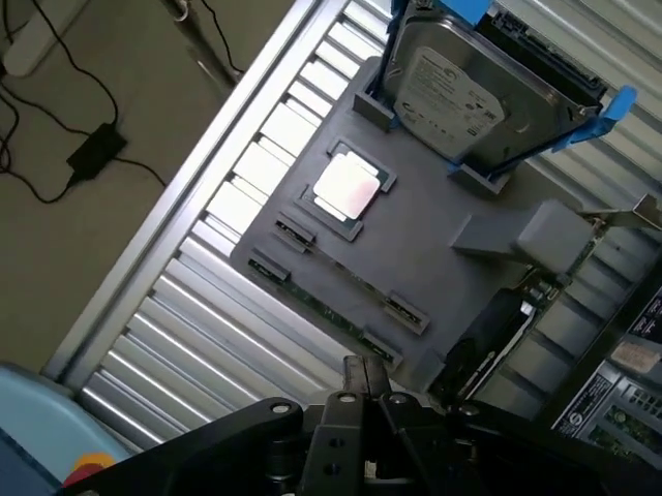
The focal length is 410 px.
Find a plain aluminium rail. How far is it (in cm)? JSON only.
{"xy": [308, 20], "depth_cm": 34.0}
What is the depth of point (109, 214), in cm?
118.8
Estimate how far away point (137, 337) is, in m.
0.352
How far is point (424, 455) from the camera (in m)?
0.080
